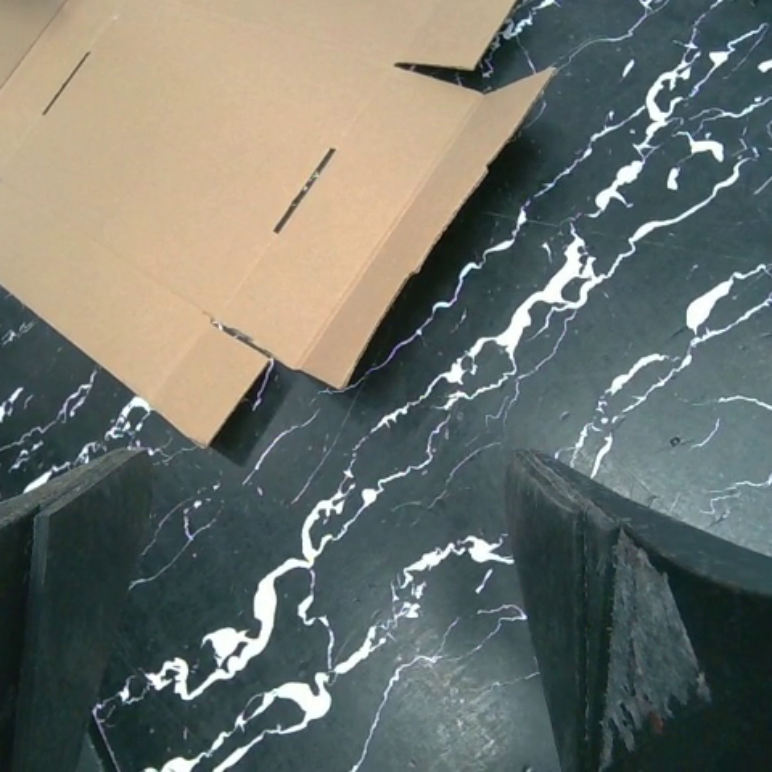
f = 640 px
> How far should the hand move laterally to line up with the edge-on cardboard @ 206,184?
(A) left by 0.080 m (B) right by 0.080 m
A
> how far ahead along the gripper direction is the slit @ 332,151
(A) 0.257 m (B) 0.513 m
A
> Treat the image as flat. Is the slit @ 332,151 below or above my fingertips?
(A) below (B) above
B
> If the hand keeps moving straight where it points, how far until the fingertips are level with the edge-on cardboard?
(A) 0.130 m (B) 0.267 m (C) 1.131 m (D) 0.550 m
B
